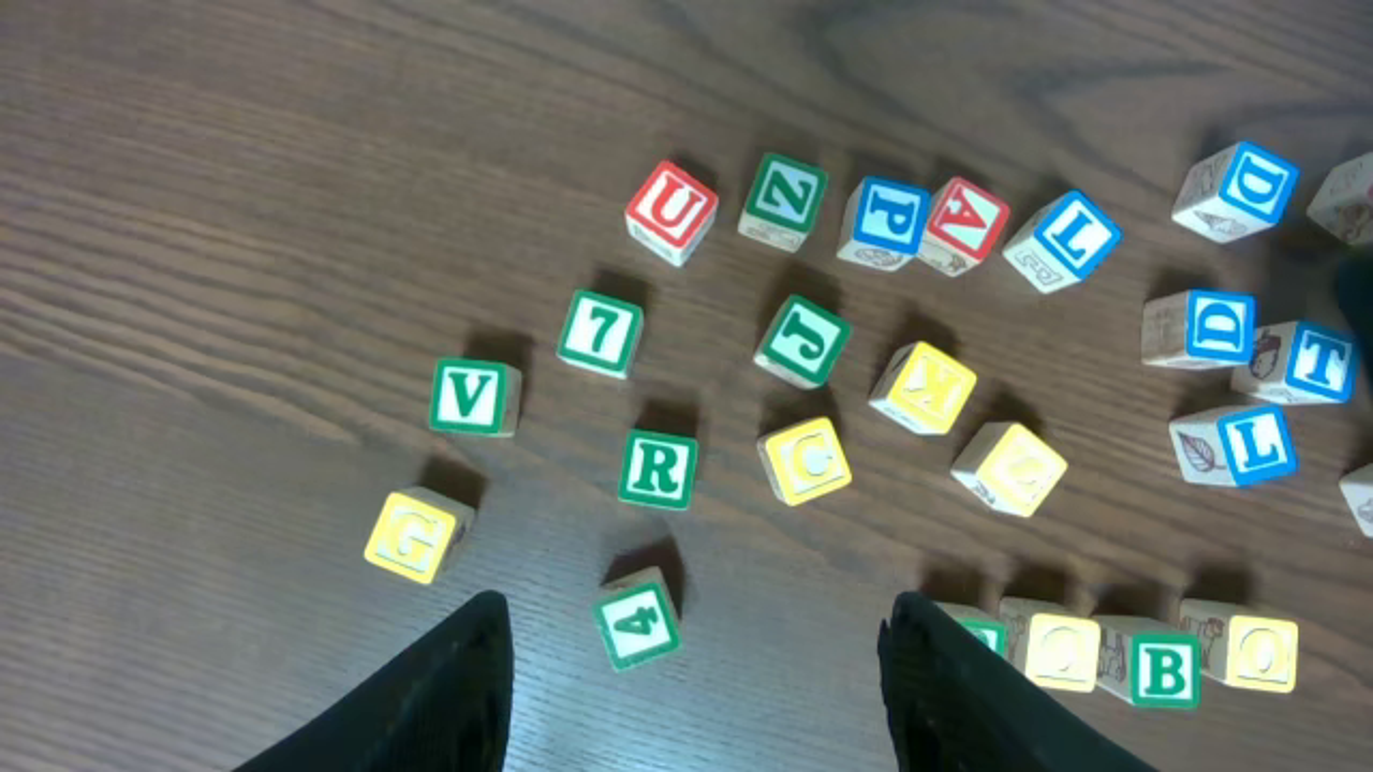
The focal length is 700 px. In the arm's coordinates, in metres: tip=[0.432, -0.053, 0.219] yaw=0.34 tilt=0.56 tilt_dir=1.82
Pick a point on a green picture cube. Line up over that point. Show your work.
Green picture cube: at (655, 472)
Where the gripper would land: (661, 514)
Gap right in the picture ≈ -0.003 m
Gap up in the picture ≈ 0.018 m
Picture right, in the arm's axes = (cos(yaw), sin(yaw)) = (cos(0.34), sin(0.34)) = (0.943, 0.333)
Picture up, in the arm's axes = (-sin(yaw), cos(yaw)) = (-0.333, 0.943)
Move = gap right · picture right + gap up · picture up = -0.003 · (0.943, 0.333) + 0.018 · (-0.333, 0.943) = (-0.009, 0.016) m
New position = tip + move = (0.432, -0.053) + (-0.009, 0.016) = (0.423, -0.037) m
Length of the move = √((-0.009)² + 0.016²) = 0.018 m
Lined up before moving (within 0.02 m)? 0.018 < 0.02, so yes
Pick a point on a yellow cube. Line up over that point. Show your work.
Yellow cube: at (803, 453)
Where the gripper would land: (661, 514)
Gap right in the picture ≈ 0.058 m
Gap up in the picture ≈ 0.026 m
Picture right, in the arm's axes = (cos(yaw), sin(yaw)) = (cos(0.34), sin(0.34)) = (0.943, 0.333)
Picture up, in the arm's axes = (-sin(yaw), cos(yaw)) = (-0.333, 0.943)
Move = gap right · picture right + gap up · picture up = 0.058 · (0.943, 0.333) + 0.026 · (-0.333, 0.943) = (0.046, 0.044) m
New position = tip + move = (0.432, -0.053) + (0.046, 0.044) = (0.478, -0.009) m
Length of the move = √(0.046² + 0.044²) = 0.064 m
Lined up before moving (within 0.02 m)? 0.064 ≥ 0.02, so no
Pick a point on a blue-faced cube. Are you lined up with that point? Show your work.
Blue-faced cube: at (1241, 183)
Where the gripper would land: (661, 514)
Gap right in the picture ≈ 0.255 m
Gap up in the picture ≈ 0.146 m
Picture right, in the arm's axes = (cos(yaw), sin(yaw)) = (cos(0.34), sin(0.34)) = (0.943, 0.333)
Picture up, in the arm's axes = (-sin(yaw), cos(yaw)) = (-0.333, 0.943)
Move = gap right · picture right + gap up · picture up = 0.255 · (0.943, 0.333) + 0.146 · (-0.333, 0.943) = (0.192, 0.223) m
New position = tip + move = (0.432, -0.053) + (0.192, 0.223) = (0.624, 0.170) m
Length of the move = √(0.192² + 0.223²) = 0.294 m
Lined up (within 0.02 m)? 0.294 ≥ 0.02, so no
